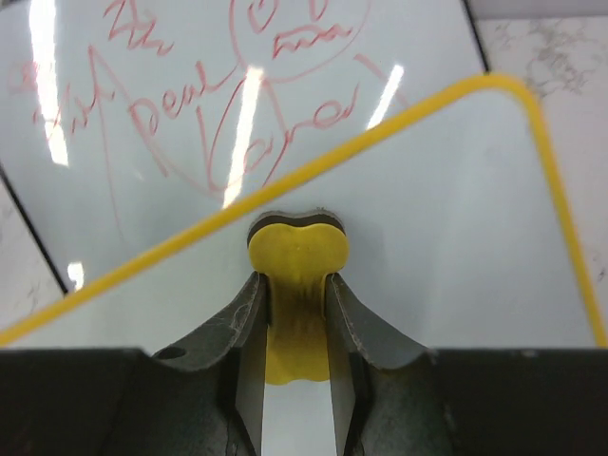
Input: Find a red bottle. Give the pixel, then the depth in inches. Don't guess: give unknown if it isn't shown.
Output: unknown
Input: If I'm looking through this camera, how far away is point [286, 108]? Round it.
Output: 12 inches
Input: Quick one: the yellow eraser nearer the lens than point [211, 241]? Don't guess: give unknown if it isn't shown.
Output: Yes
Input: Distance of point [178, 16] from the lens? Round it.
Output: 12 inches
